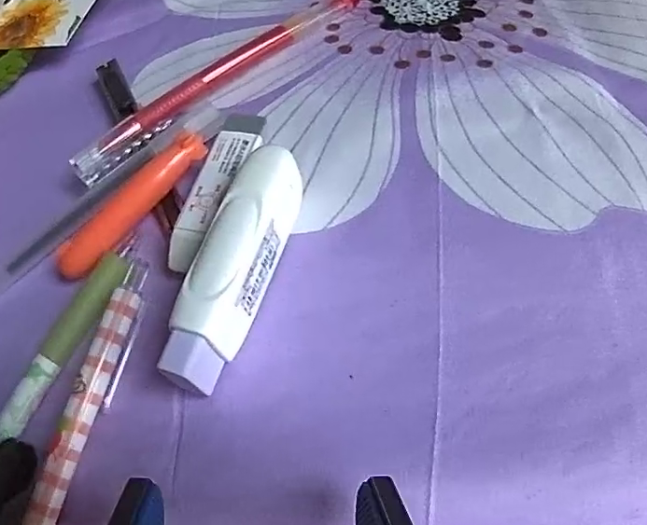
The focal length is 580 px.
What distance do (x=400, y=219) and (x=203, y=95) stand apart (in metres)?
0.100

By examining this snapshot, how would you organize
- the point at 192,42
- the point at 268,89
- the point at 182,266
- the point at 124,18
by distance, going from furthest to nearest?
the point at 124,18
the point at 192,42
the point at 268,89
the point at 182,266

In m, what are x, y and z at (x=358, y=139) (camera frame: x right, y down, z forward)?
(0.013, -0.044, 0.201)

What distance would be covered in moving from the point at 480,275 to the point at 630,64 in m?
0.118

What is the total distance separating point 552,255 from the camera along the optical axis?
163mm

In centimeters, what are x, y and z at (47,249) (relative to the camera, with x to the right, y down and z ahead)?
(-10.8, -0.8, 20.8)

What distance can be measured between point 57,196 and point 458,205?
162 millimetres

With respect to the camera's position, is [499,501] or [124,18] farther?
[124,18]

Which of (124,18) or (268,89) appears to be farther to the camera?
(124,18)

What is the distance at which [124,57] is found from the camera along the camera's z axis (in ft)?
0.871

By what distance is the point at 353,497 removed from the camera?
0.139m

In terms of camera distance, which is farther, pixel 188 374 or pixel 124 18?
pixel 124 18

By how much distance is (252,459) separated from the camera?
0.492ft

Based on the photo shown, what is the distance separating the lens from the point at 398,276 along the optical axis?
6.72 inches

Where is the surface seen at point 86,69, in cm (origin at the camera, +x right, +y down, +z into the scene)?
(-11.9, -10.4, 26.9)

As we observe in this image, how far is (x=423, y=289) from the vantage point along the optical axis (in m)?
0.166

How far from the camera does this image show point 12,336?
0.192 meters

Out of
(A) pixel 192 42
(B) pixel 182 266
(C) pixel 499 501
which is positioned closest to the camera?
(C) pixel 499 501

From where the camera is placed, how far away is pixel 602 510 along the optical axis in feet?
0.403

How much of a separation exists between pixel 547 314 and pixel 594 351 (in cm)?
1.7

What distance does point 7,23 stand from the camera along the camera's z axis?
0.274m

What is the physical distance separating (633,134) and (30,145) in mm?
258

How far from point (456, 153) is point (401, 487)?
4.34 inches
